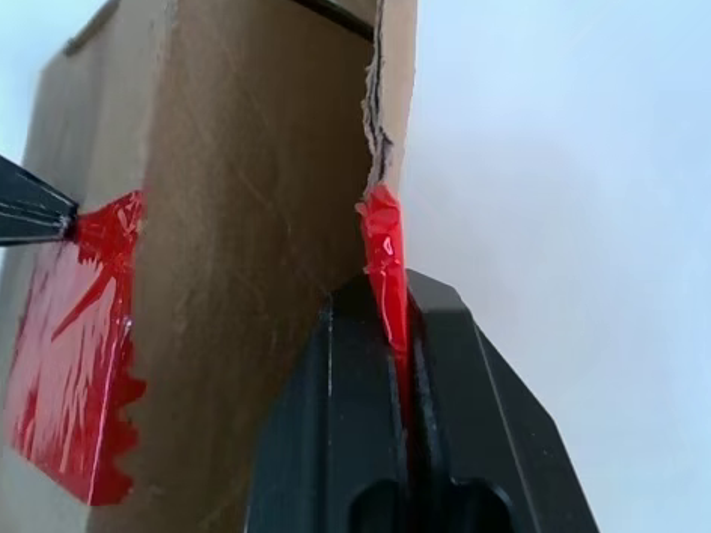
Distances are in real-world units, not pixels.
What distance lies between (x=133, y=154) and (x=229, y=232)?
2.1 cm

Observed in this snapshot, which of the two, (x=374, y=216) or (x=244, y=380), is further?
(x=244, y=380)

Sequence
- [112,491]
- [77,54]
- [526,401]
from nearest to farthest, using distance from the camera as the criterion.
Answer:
[526,401] < [112,491] < [77,54]

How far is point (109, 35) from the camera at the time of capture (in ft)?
0.439

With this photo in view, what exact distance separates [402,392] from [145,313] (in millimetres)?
46

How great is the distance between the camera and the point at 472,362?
67 mm

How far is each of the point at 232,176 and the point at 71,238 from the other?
0.046 metres

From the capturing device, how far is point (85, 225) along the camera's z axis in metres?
0.119

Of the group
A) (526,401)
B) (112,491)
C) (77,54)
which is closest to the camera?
(526,401)

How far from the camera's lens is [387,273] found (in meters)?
0.069

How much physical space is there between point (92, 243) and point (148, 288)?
0.083ft

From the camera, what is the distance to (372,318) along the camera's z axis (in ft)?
0.235

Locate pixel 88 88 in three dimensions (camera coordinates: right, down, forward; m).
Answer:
(-0.064, -0.043, 0.140)

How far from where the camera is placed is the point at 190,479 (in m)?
0.093

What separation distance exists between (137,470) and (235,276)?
33mm

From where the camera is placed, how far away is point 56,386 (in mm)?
111

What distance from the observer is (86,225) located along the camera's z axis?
118mm

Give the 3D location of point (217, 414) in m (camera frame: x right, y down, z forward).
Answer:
(-0.022, 0.024, 0.096)

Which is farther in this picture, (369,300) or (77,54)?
(77,54)

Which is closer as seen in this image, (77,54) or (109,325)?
(109,325)

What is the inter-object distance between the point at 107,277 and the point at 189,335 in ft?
0.059

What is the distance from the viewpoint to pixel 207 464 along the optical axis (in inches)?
3.72

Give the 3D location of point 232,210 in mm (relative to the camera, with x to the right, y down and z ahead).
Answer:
(-21, -10, 102)
